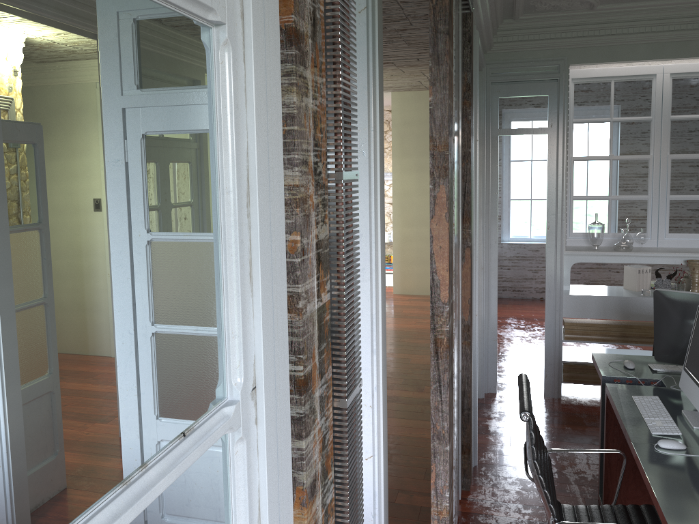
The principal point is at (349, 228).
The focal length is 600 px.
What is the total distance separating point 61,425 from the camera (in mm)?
467

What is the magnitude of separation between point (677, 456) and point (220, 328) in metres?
2.36

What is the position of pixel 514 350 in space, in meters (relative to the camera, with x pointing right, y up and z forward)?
(1.69, -1.26, 6.21)

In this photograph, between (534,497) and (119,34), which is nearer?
(119,34)

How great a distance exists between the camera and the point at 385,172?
11.0 meters

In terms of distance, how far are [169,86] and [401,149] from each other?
8.33m

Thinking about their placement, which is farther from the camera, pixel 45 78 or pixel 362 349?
pixel 362 349

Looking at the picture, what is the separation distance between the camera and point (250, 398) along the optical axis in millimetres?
770

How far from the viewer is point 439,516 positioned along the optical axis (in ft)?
7.39

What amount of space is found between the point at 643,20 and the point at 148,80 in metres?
4.70

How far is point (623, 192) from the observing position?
4981 millimetres

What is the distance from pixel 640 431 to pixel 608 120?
3.04 meters

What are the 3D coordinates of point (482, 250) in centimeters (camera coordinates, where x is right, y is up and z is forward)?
(106, -18, 483)

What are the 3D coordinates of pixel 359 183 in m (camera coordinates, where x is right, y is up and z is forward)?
(0.04, 0.18, 2.47)

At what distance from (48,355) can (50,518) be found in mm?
123

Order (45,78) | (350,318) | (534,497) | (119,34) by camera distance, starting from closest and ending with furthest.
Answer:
(45,78), (119,34), (350,318), (534,497)

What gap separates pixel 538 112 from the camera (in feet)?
15.7

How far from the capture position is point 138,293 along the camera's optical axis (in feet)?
1.84

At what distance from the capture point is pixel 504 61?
15.7 feet

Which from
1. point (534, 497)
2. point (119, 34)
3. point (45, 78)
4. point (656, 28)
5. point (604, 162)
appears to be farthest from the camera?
point (604, 162)

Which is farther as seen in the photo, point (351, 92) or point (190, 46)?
point (351, 92)

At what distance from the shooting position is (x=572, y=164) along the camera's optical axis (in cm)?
504

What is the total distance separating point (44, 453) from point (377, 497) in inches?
94.4
